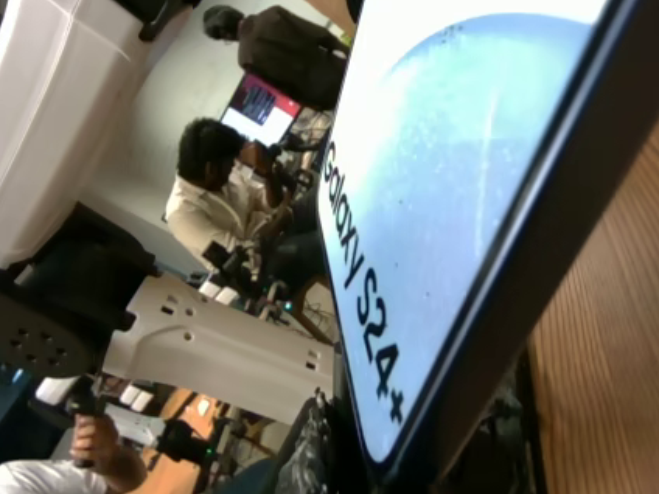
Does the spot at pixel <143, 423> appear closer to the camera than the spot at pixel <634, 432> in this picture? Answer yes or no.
no
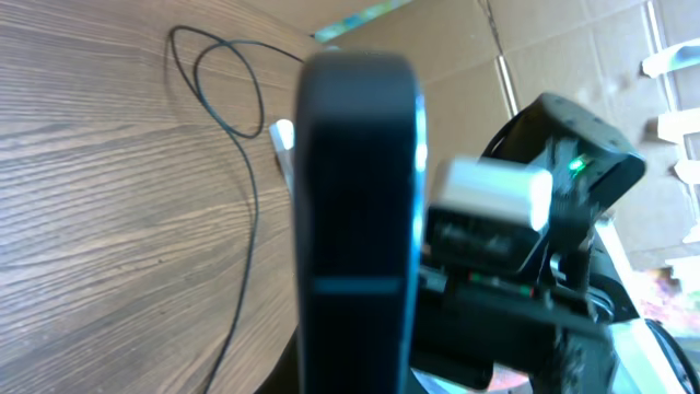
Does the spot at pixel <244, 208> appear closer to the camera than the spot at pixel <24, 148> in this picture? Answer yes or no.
no
